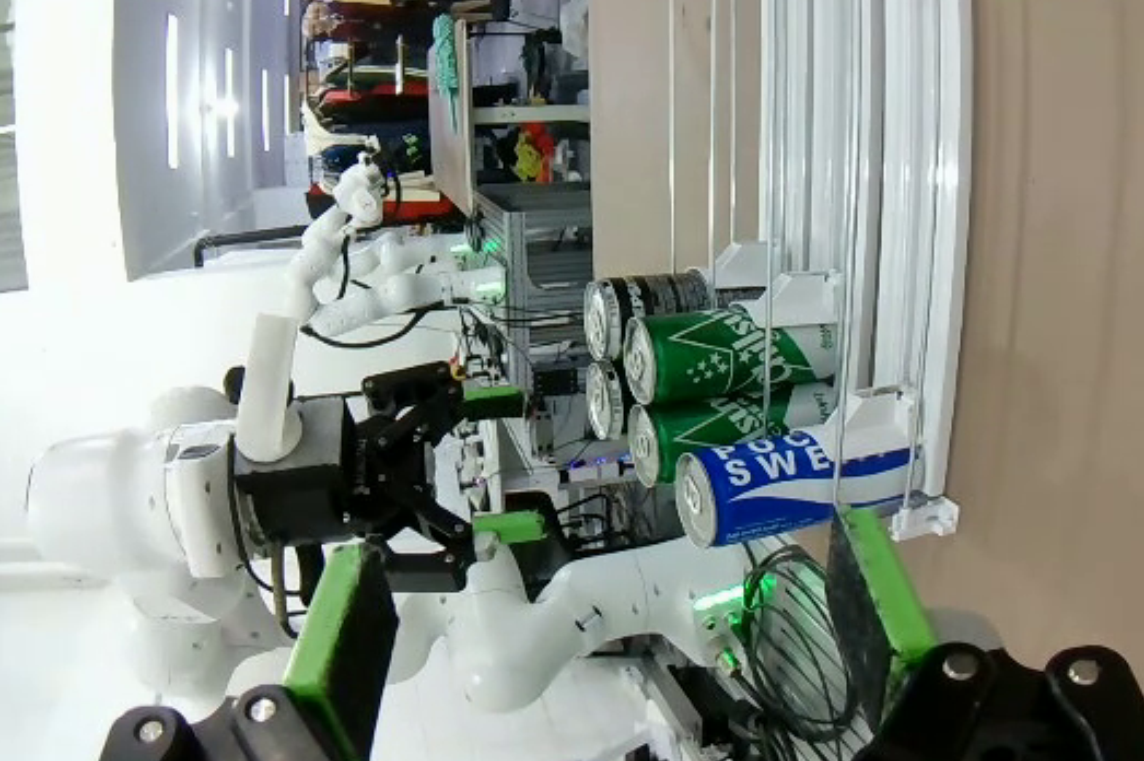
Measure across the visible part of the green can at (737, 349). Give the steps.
Physical size ≈ 13.8 cm
Edge pixels: (623, 364), (834, 337)
Size in the image = √((834 − 623)² + (364 − 337)²) = 213 px
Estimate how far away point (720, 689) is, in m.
1.086
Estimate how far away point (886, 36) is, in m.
0.417
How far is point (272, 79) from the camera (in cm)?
597.4
